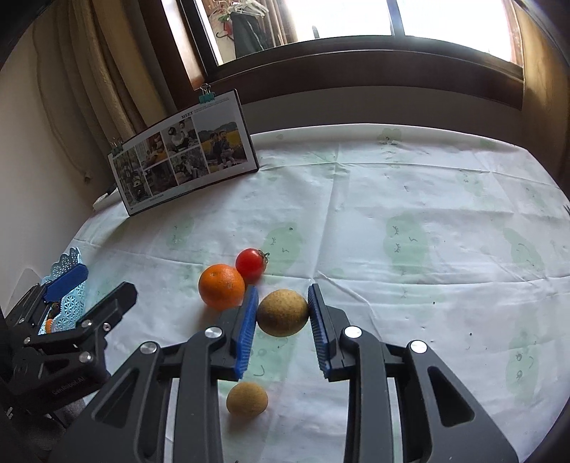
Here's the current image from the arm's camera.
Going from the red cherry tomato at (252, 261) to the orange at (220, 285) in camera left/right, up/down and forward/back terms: 0.9 inches to the left, 0.7 inches down and 0.9 inches back.
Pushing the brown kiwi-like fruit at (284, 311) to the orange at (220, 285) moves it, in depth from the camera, farther
